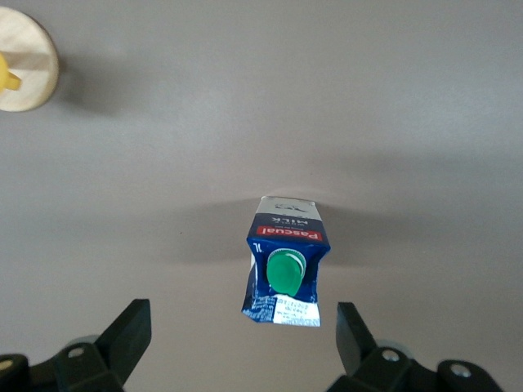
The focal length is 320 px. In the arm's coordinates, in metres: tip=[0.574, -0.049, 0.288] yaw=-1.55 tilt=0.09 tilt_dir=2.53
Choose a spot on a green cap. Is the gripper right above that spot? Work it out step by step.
Green cap: at (286, 263)
Going straight down, the gripper lands at: (258, 254)
Error right in the image ≈ 0.023 m
Error up in the image ≈ -0.003 m
Image right, in the arm's axes = (cos(yaw), sin(yaw)) = (cos(-1.55), sin(-1.55)) = (0.021, -1.000)
Image up, in the arm's axes = (-sin(yaw), cos(yaw)) = (1.000, 0.021)
Move = error right · image right + error up · image up = 0.023 · (0.021, -1.000) + (-0.003) · (1.000, 0.021) = (-0.003, -0.023) m
Target = tip + move = (0.574, -0.049) + (-0.003, -0.023) = (0.571, -0.072) m
Distance to move = √((-0.003)² + (-0.023)²) = 0.023 m
Lined up (within 0.02 m)? 0.023 ≥ 0.02, so no
